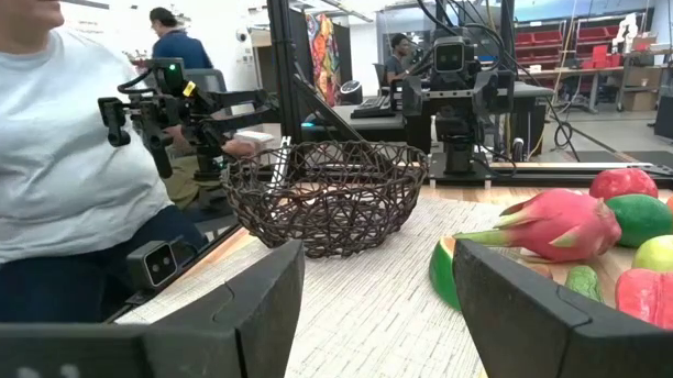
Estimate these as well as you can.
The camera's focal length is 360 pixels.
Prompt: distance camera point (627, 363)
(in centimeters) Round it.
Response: Relative to the camera, point (627, 363) sits at a depth of 5 cm.

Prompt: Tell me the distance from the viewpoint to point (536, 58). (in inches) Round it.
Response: The distance from the camera to point (536, 58) is 178 in.

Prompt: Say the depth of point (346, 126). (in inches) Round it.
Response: From the viewpoint of this photo, point (346, 126) is 31 in away.

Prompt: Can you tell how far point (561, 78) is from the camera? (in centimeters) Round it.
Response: Along the camera's viewing axis, point (561, 78) is 455 cm out.

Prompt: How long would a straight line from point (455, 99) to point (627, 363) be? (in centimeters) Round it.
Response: A straight line from point (455, 99) to point (627, 363) would be 55 cm long.

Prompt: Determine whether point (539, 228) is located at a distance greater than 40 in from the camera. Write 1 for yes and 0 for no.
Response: 0

